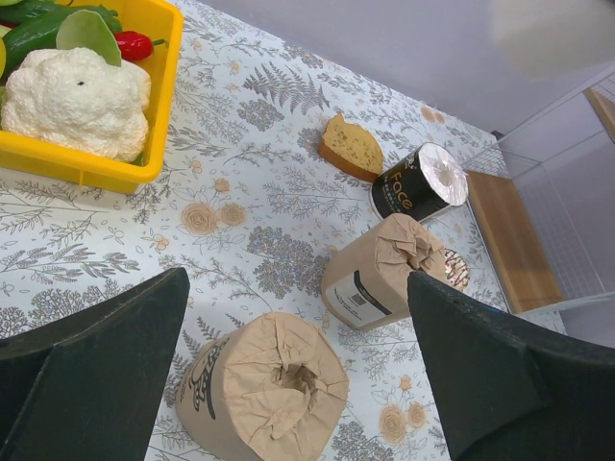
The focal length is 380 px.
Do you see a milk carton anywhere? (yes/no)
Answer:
No.
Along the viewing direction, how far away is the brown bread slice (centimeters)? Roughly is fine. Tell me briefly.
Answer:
Looks like 57cm.
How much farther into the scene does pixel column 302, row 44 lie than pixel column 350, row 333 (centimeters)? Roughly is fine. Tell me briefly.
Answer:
Around 20cm, I think.
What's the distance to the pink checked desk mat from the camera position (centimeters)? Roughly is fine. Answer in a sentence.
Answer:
There isn't a pink checked desk mat in this view.
